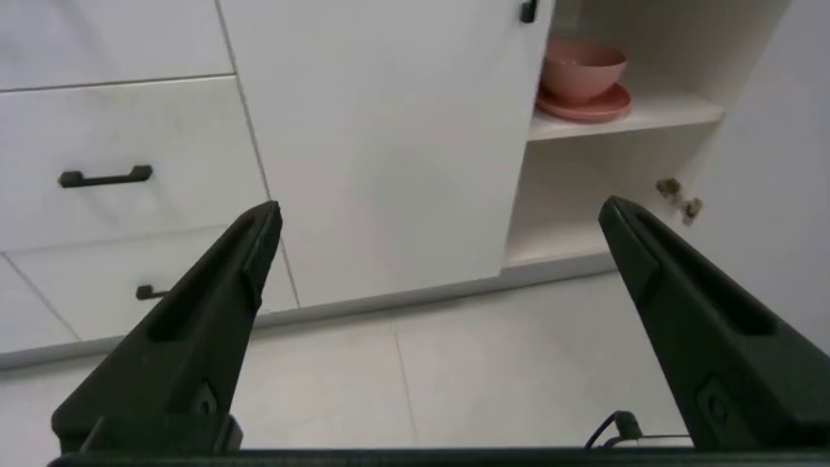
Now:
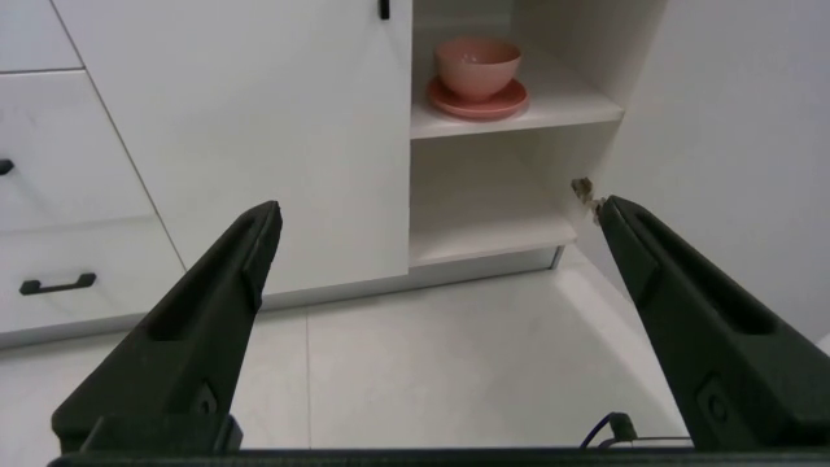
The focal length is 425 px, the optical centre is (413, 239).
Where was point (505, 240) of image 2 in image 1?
[589, 241]
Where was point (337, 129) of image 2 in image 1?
[460, 132]
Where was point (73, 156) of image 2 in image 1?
[207, 161]
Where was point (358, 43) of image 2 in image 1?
[495, 47]
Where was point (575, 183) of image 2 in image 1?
[660, 184]
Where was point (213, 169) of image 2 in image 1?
[337, 172]
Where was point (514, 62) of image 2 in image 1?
[620, 66]
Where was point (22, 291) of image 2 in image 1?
[138, 296]
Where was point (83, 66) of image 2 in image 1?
[235, 72]
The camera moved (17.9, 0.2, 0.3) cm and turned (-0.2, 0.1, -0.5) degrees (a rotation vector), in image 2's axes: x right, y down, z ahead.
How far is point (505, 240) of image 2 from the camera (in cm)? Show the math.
In image 1: (589, 241)
Lens distortion: small
Corrected for the turn = (589, 241) rotated by (0.2, -0.1, 0.5) degrees = (588, 241)
Disparity in x = 588 - 505 = 83 px
Pixels from centre = 588 - 413 = 175 px
Depth = (focal length * move right - pixels from centre * move ahead) / disparity = (425 * 17.9 - 175 * 0.3) / 83 = (7607.5 - 52.5) / 83 = 7555 / 83 = 91.0 cm
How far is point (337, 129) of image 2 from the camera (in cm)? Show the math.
In image 1: (460, 132)
Lens distortion: small
Corrected for the turn = (460, 132) rotated by (0.2, -0.1, 0.5) degrees = (460, 131)
Disparity in x = 460 - 337 = 123 px
Pixels from centre = 460 - 413 = 47 px
Depth = (focal length * move right - pixels from centre * move ahead) / disparity = (425 * 17.9 - 47 * 0.3) / 123 = (7607.5 - 14.1) / 123 = 7593.4 / 123 = 61.7 cm
